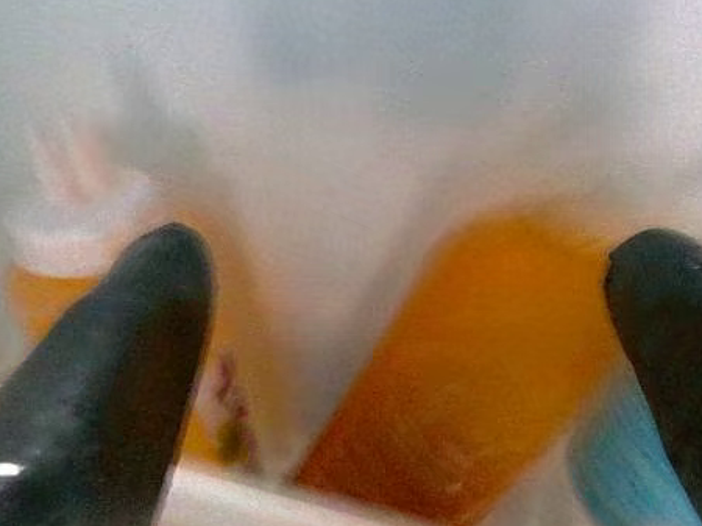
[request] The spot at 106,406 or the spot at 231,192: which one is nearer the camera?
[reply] the spot at 106,406
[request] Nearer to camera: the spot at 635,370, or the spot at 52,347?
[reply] the spot at 52,347
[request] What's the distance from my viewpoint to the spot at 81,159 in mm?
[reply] roughly 179 millimeters
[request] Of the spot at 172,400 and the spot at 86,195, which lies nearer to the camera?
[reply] the spot at 172,400
